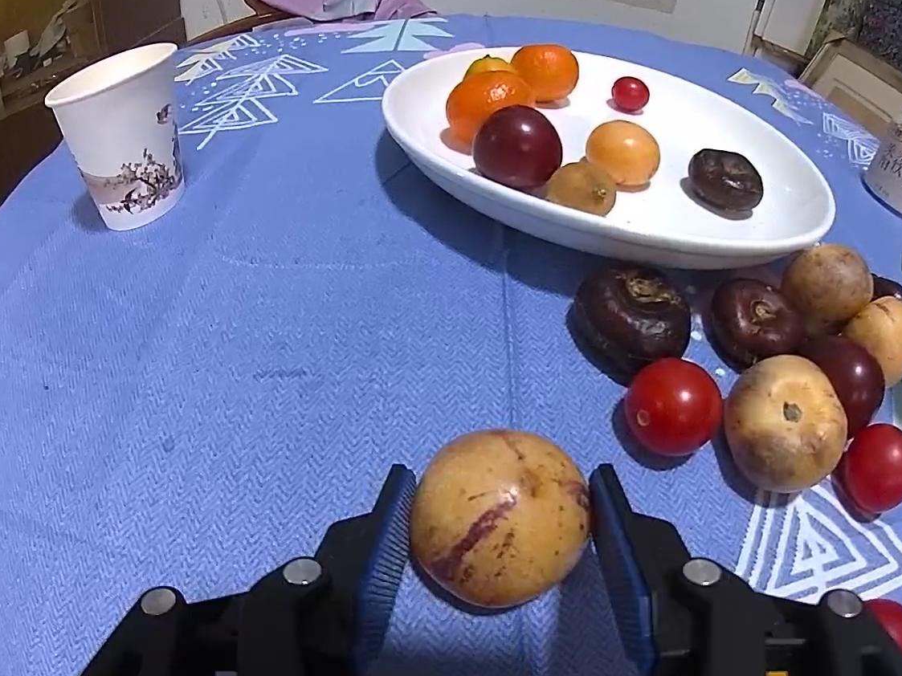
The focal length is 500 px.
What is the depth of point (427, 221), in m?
0.216
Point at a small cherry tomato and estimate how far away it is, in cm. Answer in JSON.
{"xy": [675, 398], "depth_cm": 13.8}
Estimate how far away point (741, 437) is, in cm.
14.1
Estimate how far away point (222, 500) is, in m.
0.124
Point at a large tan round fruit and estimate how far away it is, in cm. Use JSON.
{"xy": [500, 503], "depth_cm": 9.9}
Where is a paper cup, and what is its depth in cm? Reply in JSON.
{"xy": [112, 108], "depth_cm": 14.8}
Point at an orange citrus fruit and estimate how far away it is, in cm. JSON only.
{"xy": [549, 69], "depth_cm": 28.1}
